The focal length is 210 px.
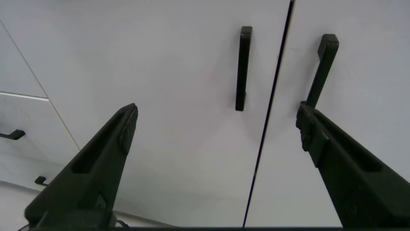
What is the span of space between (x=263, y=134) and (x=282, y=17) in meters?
0.161

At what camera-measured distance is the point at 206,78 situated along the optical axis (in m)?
0.276

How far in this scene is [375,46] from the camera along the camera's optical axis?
0.205m

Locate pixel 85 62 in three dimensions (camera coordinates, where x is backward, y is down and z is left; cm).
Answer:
(-31.4, -8.2, 17.8)

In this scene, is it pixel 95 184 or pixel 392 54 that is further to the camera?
pixel 392 54

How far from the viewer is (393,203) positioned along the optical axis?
6.3cm

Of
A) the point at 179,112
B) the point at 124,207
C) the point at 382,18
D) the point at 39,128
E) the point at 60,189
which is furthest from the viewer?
the point at 124,207

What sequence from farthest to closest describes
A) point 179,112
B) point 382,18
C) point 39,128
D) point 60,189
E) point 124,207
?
point 124,207 → point 39,128 → point 179,112 → point 382,18 → point 60,189

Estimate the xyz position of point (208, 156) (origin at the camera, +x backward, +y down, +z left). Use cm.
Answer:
(-36.5, 7.0, -0.9)

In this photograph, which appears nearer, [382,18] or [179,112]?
[382,18]

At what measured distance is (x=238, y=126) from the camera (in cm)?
30.9

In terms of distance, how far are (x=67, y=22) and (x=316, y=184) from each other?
1.439 ft

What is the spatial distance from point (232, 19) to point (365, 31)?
0.424 ft

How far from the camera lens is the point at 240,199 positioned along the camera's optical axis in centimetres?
41.8

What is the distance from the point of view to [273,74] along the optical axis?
24.8 centimetres

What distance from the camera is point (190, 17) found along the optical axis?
239 mm

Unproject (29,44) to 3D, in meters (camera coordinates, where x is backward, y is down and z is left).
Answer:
(-0.317, -0.109, 0.267)

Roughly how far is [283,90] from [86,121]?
0.358 metres

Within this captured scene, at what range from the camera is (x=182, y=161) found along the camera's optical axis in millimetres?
395

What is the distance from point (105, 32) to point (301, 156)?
326 mm

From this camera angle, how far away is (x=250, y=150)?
33.0 cm

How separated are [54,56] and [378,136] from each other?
1.537ft
